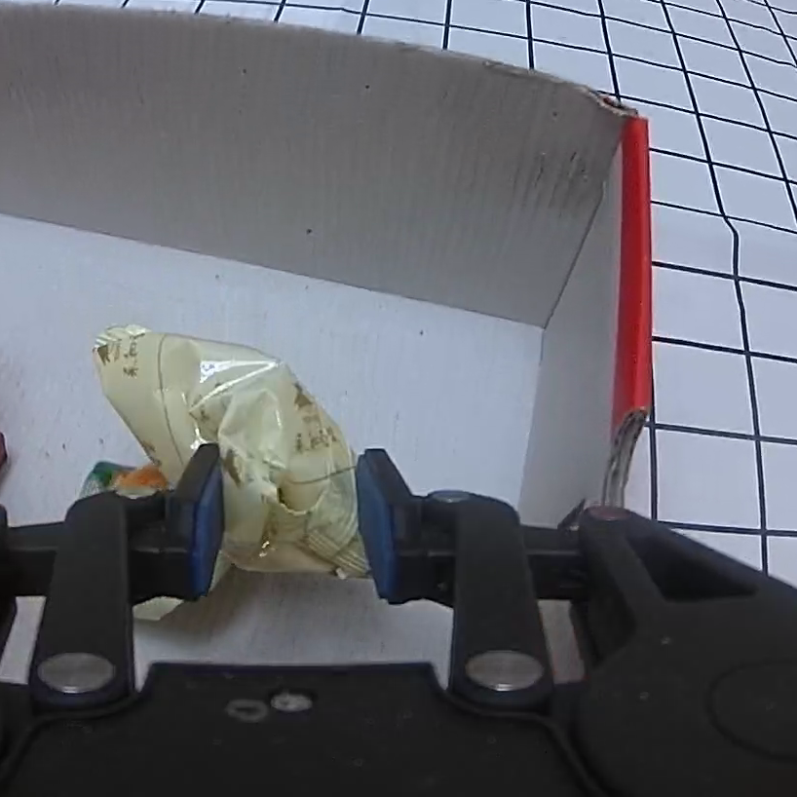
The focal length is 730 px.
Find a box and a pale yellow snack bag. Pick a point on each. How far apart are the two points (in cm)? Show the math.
Box: pixel (212, 138), depth ~ 23.7 cm
Pale yellow snack bag: pixel (232, 401), depth ~ 14.3 cm
Gap across the image ~ 7.4 cm
Depth gap = 23.7 - 14.3 = 9.4 cm
Distance = sqrt(gap across the image**2 + depth gap**2) = sqrt(7.4**2 + 9.4**2) = 12.0 cm
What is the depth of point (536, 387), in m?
0.25
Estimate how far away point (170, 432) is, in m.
0.15
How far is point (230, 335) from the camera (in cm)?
26.5
